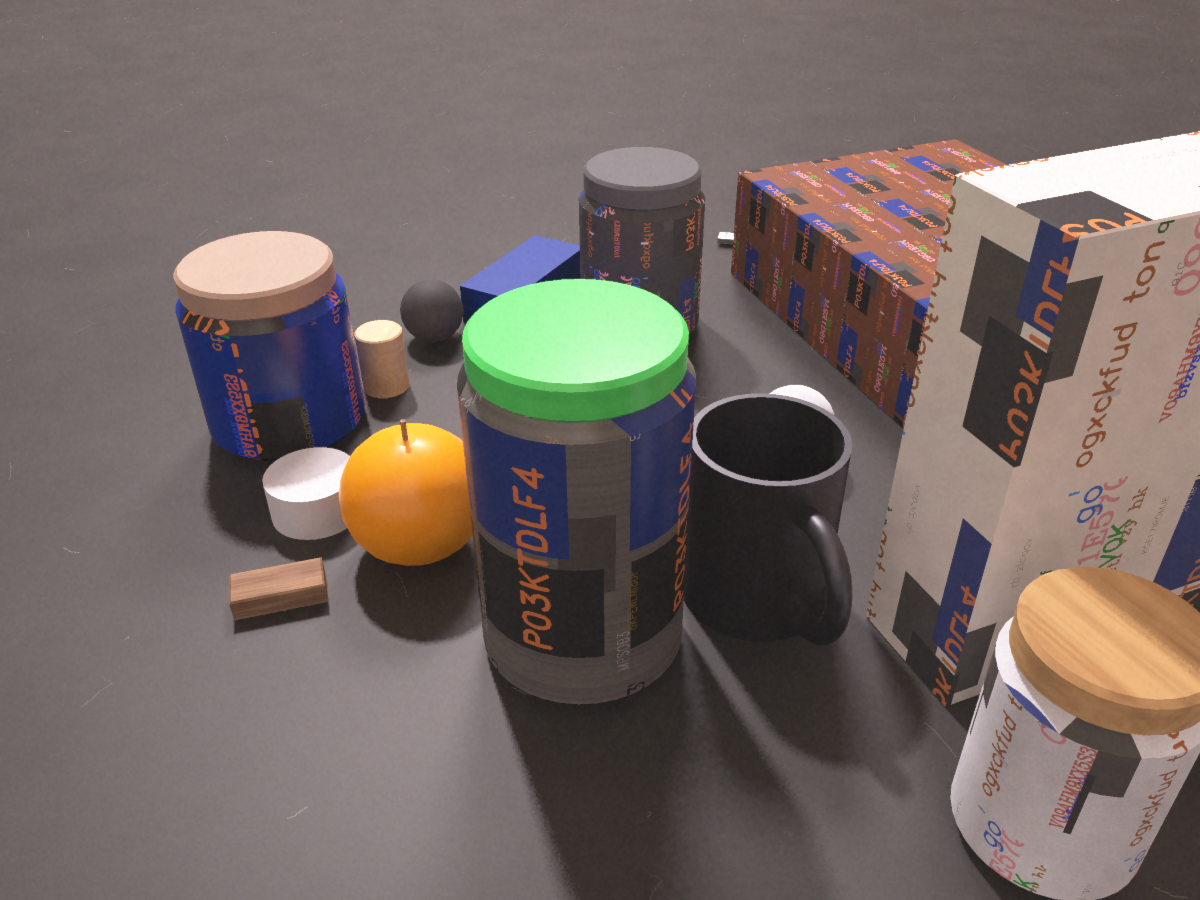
Looking at this photo, is the jar seen at (645, 224) or point (175, 769) farther from where the picture was taken? -> I think the jar seen at (645, 224).
Assess if the ball seen at (431, 310) is at a larger distance from the camera than the mug seen at (768, 522). (Y/N) -> Y
Could you tell me how far apart the ball seen at (431, 310) and point (786, 193) really are? -> It's about 24 cm.
